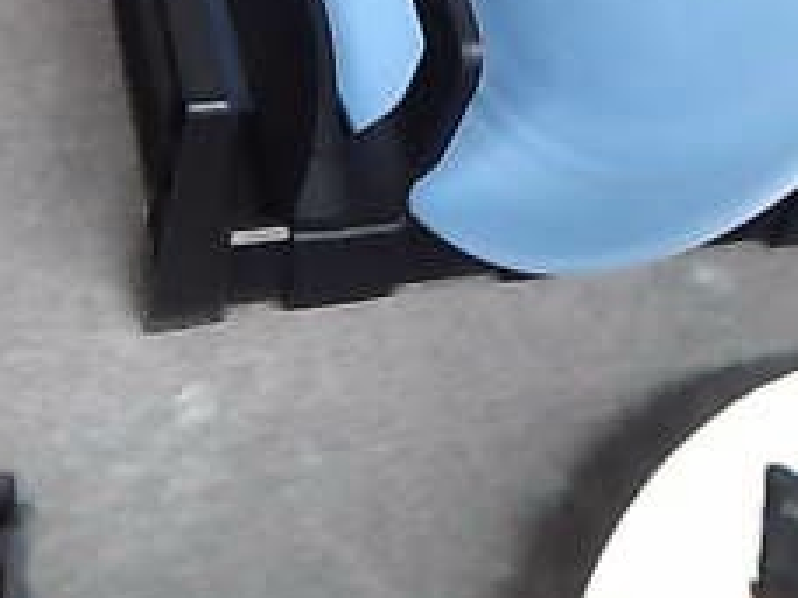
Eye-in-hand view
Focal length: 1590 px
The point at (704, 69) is 7.7 cm above the table.
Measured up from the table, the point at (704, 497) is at 1.8 cm.
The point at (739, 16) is 8.8 cm above the table.
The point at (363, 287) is 0.0 cm above the table.
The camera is 30.3 cm above the table.
